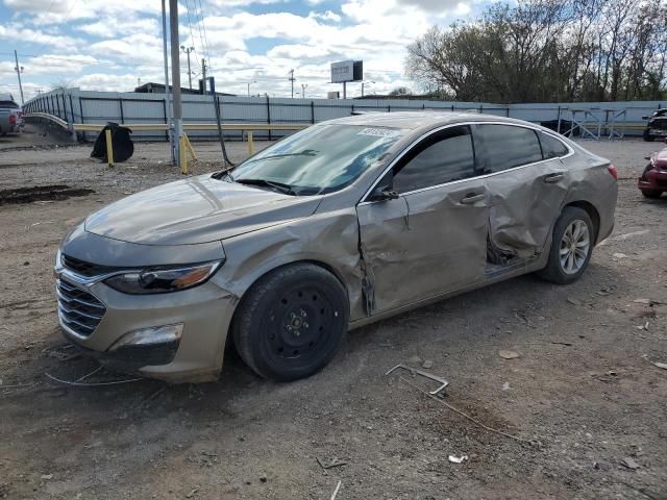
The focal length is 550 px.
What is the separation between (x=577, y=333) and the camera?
4.25 meters

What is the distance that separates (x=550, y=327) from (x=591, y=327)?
315 mm

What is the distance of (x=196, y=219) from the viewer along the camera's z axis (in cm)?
326

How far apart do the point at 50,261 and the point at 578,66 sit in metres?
47.4

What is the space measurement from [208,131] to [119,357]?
1150 inches

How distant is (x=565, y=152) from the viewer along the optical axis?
515 centimetres

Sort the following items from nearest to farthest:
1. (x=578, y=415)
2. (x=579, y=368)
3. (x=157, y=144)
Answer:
(x=578, y=415)
(x=579, y=368)
(x=157, y=144)

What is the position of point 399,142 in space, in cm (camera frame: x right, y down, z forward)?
(47, -77, 394)

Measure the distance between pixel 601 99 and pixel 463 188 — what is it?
155ft

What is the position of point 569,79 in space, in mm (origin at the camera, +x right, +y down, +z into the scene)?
(19456, -14044, 45531)

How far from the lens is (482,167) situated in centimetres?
438

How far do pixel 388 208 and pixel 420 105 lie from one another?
3783cm

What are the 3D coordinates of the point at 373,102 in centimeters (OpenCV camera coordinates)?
(277, -1017, 3809)

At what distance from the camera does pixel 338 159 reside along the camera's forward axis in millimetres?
3967

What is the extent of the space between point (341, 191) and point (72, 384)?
2.08 meters

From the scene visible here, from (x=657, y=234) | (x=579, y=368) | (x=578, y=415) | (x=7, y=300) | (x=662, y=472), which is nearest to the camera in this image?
(x=662, y=472)

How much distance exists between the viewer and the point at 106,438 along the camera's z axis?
2924 mm

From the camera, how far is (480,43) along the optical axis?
4862 cm

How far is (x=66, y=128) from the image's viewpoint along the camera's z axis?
2597cm

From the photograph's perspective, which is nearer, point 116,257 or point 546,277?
point 116,257

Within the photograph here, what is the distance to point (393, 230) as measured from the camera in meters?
3.71

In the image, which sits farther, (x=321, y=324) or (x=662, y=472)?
(x=321, y=324)
